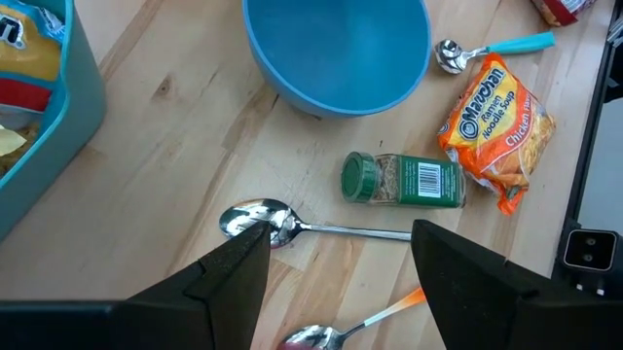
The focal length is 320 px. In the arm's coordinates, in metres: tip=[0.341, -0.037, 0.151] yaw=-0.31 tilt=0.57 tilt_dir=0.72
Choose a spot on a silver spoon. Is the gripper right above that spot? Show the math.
Silver spoon: at (271, 210)
Where the gripper would land: (265, 225)
Offset right in the picture ≈ 0.003 m
Offset up in the picture ≈ 0.013 m
Picture right, in the arm's axes = (cos(yaw), sin(yaw)) = (cos(-0.31), sin(-0.31)) = (0.952, -0.305)
Picture up, in the arm's axes = (-sin(yaw), cos(yaw)) = (0.305, 0.952)
Move = offset right × picture right + offset up × picture up = 0.003 × (0.952, -0.305) + 0.013 × (0.305, 0.952) = (0.007, 0.011) m
New position = tip + move = (0.341, -0.037) + (0.007, 0.011) = (0.348, -0.026) m
Length of the move = √(0.007² + 0.011²) = 0.013 m
Lined up (within 0.02 m)? 0.013 < 0.02, so yes
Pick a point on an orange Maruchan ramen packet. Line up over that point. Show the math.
Orange Maruchan ramen packet: at (496, 131)
Where the gripper would land: (265, 225)
Offset right in the picture ≈ 0.219 m
Offset up in the picture ≈ 0.091 m
Picture right, in the arm's axes = (cos(yaw), sin(yaw)) = (cos(-0.31), sin(-0.31)) = (0.952, -0.305)
Picture up, in the arm's axes = (-sin(yaw), cos(yaw)) = (0.305, 0.952)
Move = offset right × picture right + offset up × picture up = 0.219 × (0.952, -0.305) + 0.091 × (0.305, 0.952) = (0.236, 0.020) m
New position = tip + move = (0.341, -0.037) + (0.236, 0.020) = (0.577, -0.017) m
Length of the move = √(0.236² + 0.020²) = 0.237 m
Already lined up (within 0.02 m)? 0.237 ≥ 0.02, so no
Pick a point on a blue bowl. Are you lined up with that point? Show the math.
Blue bowl: at (341, 50)
Where the gripper would land: (265, 225)
Offset right in the picture ≈ 0.066 m
Offset up in the picture ≈ 0.165 m
Picture right, in the arm's axes = (cos(yaw), sin(yaw)) = (cos(-0.31), sin(-0.31)) = (0.952, -0.305)
Picture up, in the arm's axes = (-sin(yaw), cos(yaw)) = (0.305, 0.952)
Move = offset right × picture right + offset up × picture up = 0.066 × (0.952, -0.305) + 0.165 × (0.305, 0.952) = (0.113, 0.137) m
New position = tip + move = (0.341, -0.037) + (0.113, 0.137) = (0.454, 0.100) m
Length of the move = √(0.113² + 0.137²) = 0.178 m
Lined up (within 0.02 m)? 0.178 ≥ 0.02, so no
